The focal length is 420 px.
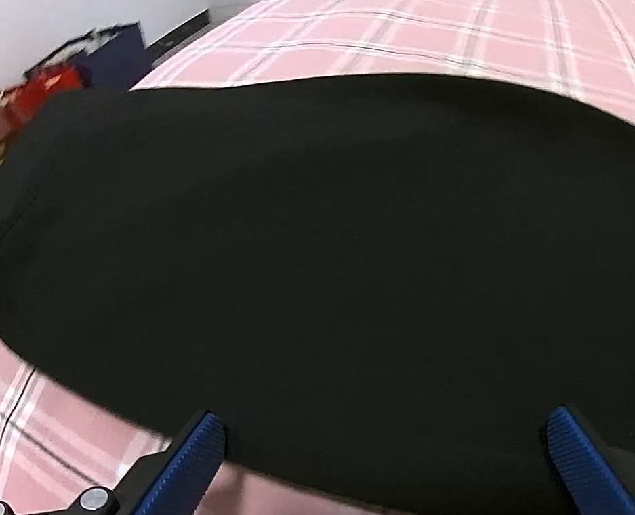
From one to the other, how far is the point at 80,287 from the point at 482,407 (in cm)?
19.4

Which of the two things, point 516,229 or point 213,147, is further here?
point 213,147

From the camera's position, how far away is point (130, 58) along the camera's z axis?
1.330 metres

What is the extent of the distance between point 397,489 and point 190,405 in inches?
3.21

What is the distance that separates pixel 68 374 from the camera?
164 millimetres

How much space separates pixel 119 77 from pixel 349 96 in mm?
1440

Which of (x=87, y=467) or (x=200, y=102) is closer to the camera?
(x=87, y=467)

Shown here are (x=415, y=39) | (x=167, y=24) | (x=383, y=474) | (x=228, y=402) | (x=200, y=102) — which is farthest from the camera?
(x=167, y=24)

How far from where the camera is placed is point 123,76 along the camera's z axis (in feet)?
4.403

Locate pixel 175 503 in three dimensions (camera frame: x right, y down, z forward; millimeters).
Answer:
(-37, 58, 85)

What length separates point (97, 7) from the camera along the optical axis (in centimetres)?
159.5

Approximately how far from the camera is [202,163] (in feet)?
0.760

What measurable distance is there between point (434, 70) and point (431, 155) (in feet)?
0.445

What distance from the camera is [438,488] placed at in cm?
11.2

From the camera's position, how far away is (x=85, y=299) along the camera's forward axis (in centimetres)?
18.6

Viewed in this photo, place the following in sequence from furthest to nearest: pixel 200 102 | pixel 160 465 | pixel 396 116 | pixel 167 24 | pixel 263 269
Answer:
pixel 167 24
pixel 200 102
pixel 396 116
pixel 263 269
pixel 160 465

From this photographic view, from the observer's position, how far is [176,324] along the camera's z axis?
16.8 centimetres

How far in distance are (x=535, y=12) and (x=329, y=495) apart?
0.544 metres

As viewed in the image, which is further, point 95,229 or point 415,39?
point 415,39

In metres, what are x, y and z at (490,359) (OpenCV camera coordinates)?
(0.061, 0.036, 0.137)

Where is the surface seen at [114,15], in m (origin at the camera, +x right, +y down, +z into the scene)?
(-1.108, -1.258, 1.709)

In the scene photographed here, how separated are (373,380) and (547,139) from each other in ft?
0.564

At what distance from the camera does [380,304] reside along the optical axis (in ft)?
0.519
